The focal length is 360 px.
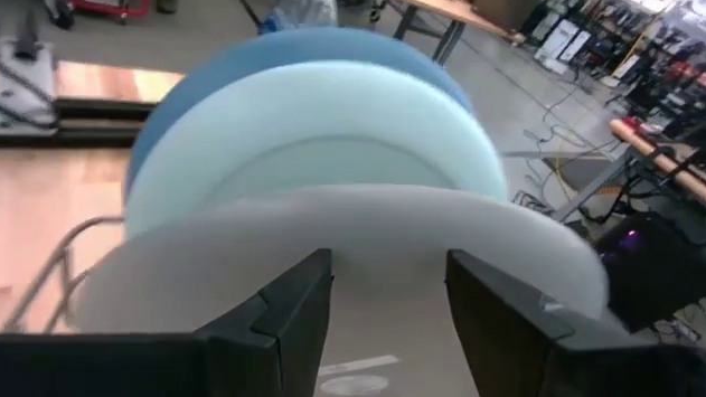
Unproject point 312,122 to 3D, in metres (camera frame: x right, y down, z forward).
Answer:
(-0.021, -0.040, 0.189)

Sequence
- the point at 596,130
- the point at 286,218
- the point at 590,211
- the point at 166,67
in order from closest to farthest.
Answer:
the point at 286,218
the point at 166,67
the point at 590,211
the point at 596,130

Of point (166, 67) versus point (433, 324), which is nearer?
point (433, 324)

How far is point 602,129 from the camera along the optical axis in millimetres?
4036

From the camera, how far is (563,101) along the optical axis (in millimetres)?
4329

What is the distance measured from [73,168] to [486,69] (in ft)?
15.119

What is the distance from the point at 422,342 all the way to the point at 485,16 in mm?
2831

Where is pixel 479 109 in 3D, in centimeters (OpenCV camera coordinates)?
(116.7, -82.5, 332.3)

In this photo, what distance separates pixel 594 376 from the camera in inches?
1.92

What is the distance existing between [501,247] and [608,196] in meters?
3.108

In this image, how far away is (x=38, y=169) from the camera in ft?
1.238

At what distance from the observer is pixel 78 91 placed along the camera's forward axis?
473 millimetres

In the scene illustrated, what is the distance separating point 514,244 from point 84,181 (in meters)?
0.439

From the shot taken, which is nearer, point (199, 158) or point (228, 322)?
point (228, 322)

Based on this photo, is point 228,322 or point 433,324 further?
point 433,324

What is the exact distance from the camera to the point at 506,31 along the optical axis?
247.0 cm

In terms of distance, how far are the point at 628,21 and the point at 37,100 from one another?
5619mm

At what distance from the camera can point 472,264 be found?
93 mm

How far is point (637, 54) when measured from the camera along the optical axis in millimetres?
4238

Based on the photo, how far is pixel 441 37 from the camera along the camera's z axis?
3.170 meters

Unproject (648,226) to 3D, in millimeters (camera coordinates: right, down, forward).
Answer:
(1545, 146, 1858)

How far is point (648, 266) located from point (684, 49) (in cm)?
361.8

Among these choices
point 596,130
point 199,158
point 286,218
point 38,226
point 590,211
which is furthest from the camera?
point 596,130
